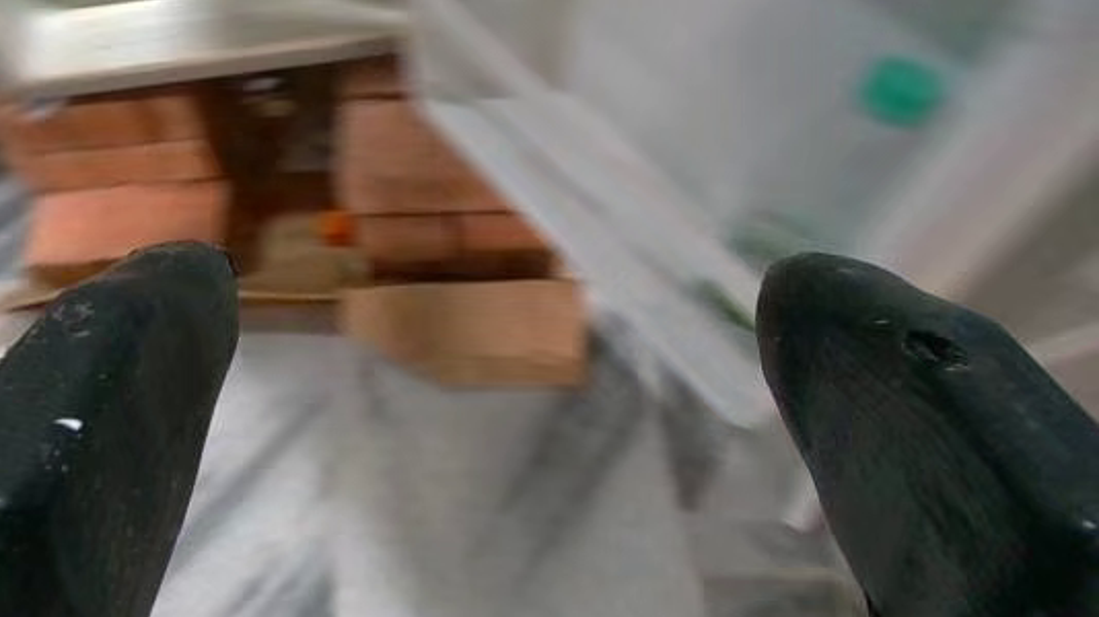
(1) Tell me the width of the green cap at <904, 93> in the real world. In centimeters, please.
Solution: The green cap at <904, 93> is roughly 3.4 cm across.
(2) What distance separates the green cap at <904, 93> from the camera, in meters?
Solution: Looking through the camera, the green cap at <904, 93> is about 0.339 m away.
